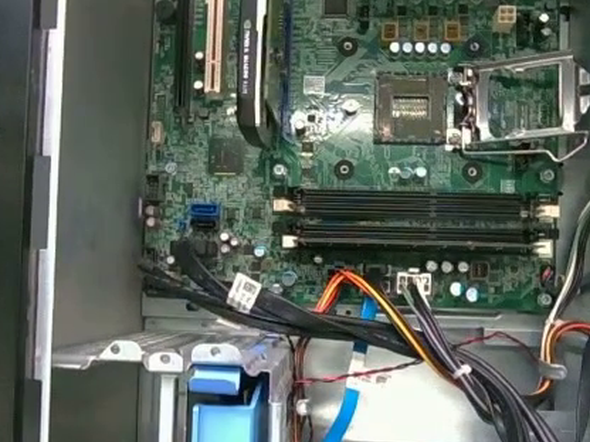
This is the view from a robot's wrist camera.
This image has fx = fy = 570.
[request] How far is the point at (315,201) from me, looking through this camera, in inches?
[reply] It's roughly 13.0 in from the lens.
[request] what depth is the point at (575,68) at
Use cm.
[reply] 31.0 cm or so.
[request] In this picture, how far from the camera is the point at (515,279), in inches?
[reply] Its depth is about 12.8 in.
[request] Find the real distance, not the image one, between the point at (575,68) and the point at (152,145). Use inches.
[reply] Approximately 9.6 in.
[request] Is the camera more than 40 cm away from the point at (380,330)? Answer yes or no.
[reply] no
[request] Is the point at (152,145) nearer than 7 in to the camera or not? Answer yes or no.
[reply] no
